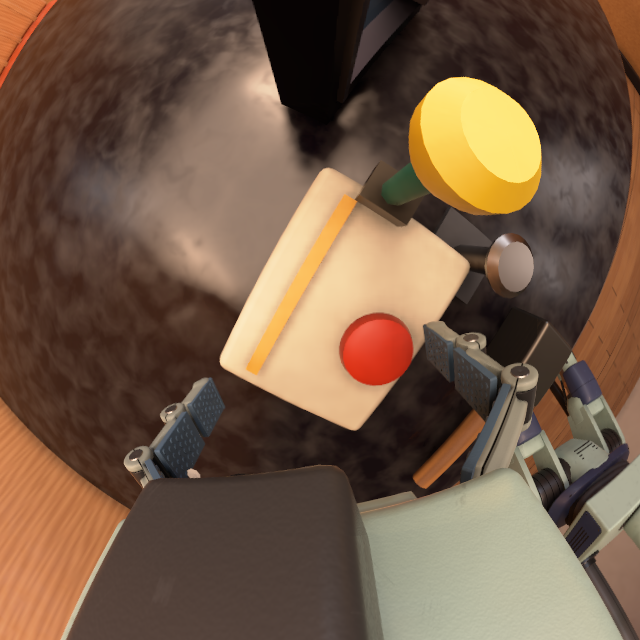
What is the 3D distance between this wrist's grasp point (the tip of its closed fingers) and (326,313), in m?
0.05

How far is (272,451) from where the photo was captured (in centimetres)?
31.3

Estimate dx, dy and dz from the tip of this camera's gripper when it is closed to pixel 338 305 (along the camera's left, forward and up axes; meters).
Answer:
(-0.015, 0.031, 0.042)

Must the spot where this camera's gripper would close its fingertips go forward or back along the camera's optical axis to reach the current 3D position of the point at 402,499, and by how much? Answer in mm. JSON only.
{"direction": "back", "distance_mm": 123}

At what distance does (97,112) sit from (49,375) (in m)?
0.39

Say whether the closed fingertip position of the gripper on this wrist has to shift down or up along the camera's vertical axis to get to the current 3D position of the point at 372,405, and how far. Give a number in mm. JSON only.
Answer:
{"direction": "down", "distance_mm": 42}

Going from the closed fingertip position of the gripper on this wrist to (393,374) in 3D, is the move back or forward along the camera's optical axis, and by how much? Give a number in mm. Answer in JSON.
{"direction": "forward", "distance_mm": 32}

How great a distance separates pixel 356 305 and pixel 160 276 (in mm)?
201

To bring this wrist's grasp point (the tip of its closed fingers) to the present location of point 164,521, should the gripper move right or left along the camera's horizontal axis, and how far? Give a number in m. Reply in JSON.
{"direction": "left", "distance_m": 0.018}

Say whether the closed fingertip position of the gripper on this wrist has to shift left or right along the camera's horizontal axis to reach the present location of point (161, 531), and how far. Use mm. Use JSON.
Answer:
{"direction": "left", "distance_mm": 18}

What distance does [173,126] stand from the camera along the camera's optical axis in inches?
8.10

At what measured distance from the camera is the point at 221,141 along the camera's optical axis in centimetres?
21.5

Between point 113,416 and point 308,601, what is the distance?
16.94 inches

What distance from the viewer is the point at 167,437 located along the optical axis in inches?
4.31

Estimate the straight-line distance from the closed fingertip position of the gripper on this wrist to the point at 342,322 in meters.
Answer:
0.05

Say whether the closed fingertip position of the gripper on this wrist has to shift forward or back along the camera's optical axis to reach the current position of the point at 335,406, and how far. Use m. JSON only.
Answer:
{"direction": "forward", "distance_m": 0.056}

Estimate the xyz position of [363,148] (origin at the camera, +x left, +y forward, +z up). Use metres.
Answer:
(-0.040, 0.220, 0.159)

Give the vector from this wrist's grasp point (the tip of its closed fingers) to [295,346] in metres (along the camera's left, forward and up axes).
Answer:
(0.018, 0.040, 0.011)

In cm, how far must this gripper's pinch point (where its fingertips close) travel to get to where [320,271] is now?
7.0

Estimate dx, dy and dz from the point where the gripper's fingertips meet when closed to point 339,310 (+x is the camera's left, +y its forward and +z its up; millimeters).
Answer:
(-15, 32, 38)
